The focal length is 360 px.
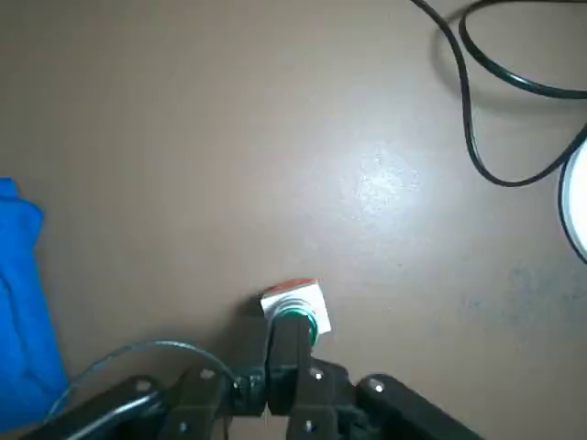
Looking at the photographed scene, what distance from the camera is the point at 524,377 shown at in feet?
0.861

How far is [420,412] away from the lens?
85mm

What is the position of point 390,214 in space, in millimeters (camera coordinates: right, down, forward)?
(68, -7, 258)

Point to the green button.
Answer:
(314, 327)

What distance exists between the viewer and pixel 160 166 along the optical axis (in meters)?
0.258

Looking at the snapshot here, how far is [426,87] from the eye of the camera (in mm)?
253

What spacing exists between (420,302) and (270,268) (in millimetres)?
114

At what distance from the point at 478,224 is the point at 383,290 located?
84mm

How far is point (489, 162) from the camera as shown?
10.06 inches

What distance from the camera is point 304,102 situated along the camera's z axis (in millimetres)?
255

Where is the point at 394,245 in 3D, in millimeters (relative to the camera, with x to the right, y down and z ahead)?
(72, 16, 259)

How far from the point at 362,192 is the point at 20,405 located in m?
0.279

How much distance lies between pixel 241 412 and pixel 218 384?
0.074ft

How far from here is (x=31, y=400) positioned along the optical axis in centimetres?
24.3

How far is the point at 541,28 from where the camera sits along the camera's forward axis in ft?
0.825
